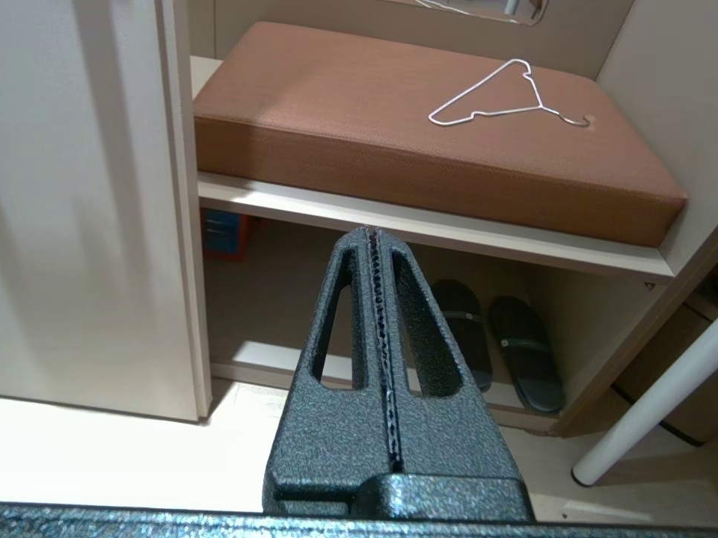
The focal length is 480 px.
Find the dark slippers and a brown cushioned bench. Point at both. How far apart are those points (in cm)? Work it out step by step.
Dark slippers: pixel (526, 351), depth: about 93.8 cm
Brown cushioned bench: pixel (411, 141), depth: about 64.0 cm
Offset across the image: about 43.4 cm
Depth offset = 93.8 - 64.0 = 29.8 cm
Total distance = sqrt(offset across the image^2 + depth offset^2) = sqrt(43.4^2 + 29.8^2) = 52.6 cm
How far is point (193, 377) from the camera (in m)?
0.777
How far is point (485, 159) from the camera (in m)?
0.634
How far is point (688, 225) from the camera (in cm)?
62.6
